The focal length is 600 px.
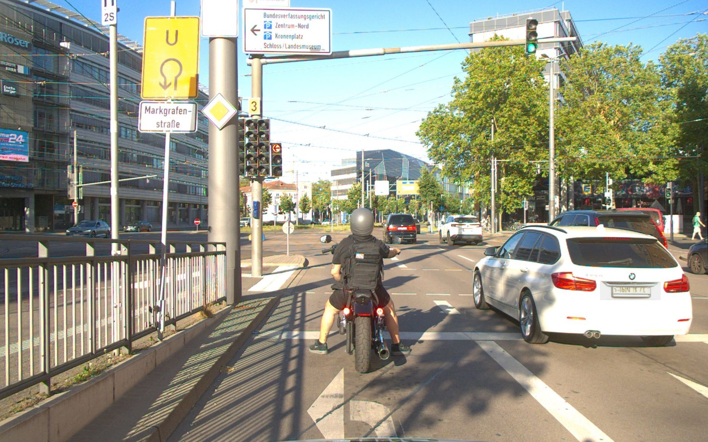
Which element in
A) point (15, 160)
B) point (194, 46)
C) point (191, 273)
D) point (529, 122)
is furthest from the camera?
point (15, 160)

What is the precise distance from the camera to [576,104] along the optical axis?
213 ft

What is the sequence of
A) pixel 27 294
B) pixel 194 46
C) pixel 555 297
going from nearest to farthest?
1. pixel 27 294
2. pixel 194 46
3. pixel 555 297

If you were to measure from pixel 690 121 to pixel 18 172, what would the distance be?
68429 mm

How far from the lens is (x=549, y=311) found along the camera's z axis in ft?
23.1

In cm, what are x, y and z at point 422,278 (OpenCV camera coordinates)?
(158, 148, 1509)

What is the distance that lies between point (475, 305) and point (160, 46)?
6.82 m

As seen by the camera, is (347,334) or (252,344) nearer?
(347,334)

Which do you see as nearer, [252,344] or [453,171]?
[252,344]

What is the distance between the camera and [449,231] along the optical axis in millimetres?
32787

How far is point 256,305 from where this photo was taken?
9.41 m

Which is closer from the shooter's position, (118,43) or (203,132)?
(118,43)

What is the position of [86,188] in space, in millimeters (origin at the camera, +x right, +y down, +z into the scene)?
(-34402, -3506, 74847)

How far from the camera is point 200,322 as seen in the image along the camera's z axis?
739 centimetres

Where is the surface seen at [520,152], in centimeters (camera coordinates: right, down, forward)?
(1701, -653, 6294)

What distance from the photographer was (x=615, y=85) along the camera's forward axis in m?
61.3

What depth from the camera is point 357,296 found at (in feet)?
20.4

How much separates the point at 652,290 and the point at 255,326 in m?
4.90

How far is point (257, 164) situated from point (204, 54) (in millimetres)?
8557

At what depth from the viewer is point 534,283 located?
7.44 metres

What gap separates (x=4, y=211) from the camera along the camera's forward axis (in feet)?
235

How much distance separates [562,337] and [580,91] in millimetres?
66568

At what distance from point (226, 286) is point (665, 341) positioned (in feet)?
20.3
